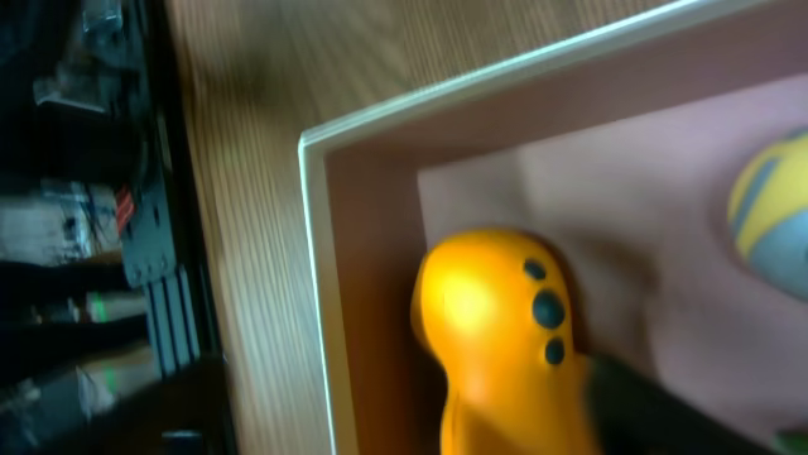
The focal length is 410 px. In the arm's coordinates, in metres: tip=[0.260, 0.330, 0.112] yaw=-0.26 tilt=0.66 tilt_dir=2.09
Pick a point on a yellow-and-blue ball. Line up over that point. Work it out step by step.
Yellow-and-blue ball: at (770, 190)
Spot straight below the gripper: (476, 329)
Offset right in the picture ≈ 0.083 m
Offset up in the picture ≈ 0.046 m
Picture right, in the arm's axes = (cos(yaw), sin(yaw)) = (cos(-0.26), sin(-0.26)) = (0.966, -0.257)
Picture up, in the arm's axes = (-sin(yaw), cos(yaw)) = (0.257, 0.966)
Move = offset right · picture right + offset up · picture up = 0.083 · (0.966, -0.257) + 0.046 · (0.257, 0.966) = (0.092, 0.023) m
Goal = tip + move = (0.260, 0.330) + (0.092, 0.023) = (0.352, 0.353) m
Distance to move = √(0.092² + 0.023²) = 0.095 m
Lined up to begin with (within 0.02 m)? 0.095 ≥ 0.02, so no
